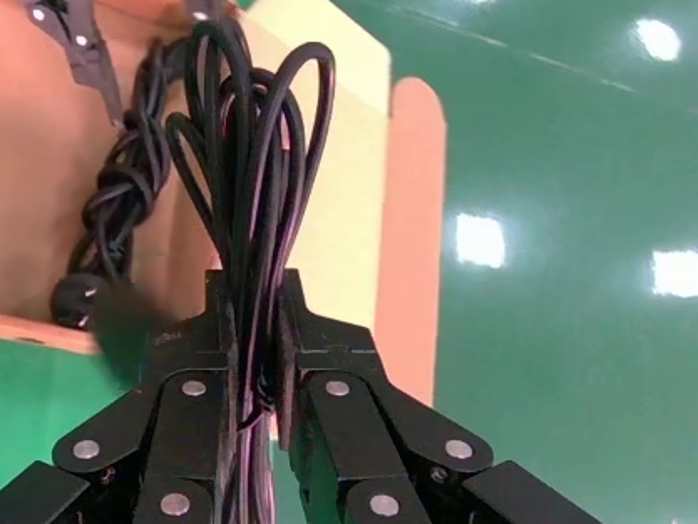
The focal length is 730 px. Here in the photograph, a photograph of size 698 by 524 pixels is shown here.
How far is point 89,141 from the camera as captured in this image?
0.448 meters

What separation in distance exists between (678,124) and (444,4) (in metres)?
0.343

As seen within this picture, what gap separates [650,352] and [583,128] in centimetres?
23.1

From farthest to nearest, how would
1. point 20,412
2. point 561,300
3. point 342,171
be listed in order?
point 561,300 > point 342,171 > point 20,412

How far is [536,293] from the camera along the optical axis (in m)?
0.696

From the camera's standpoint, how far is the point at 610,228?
779mm

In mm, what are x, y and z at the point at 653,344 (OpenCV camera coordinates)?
(294, 82, 786)

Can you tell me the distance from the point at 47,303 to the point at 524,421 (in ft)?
1.385

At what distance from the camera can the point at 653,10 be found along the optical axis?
903 millimetres

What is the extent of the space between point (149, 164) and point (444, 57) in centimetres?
33.4

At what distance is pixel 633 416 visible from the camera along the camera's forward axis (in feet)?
2.444

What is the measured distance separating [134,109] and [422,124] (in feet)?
0.863

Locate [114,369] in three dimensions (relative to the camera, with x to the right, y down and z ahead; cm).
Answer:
(-14.1, 6.5, 42.2)

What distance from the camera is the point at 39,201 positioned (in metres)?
0.421

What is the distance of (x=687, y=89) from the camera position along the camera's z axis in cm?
91.3

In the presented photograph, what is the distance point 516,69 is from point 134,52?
396 mm

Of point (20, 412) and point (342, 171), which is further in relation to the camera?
point (342, 171)

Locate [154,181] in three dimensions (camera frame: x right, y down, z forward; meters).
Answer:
(-0.122, -0.051, 0.448)

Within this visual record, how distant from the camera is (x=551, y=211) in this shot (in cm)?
73.0

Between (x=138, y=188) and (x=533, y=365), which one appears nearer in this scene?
(x=138, y=188)

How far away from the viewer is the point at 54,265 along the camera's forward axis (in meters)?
0.420

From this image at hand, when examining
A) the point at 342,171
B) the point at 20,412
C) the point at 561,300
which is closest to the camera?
the point at 20,412

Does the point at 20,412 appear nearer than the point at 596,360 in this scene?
Yes
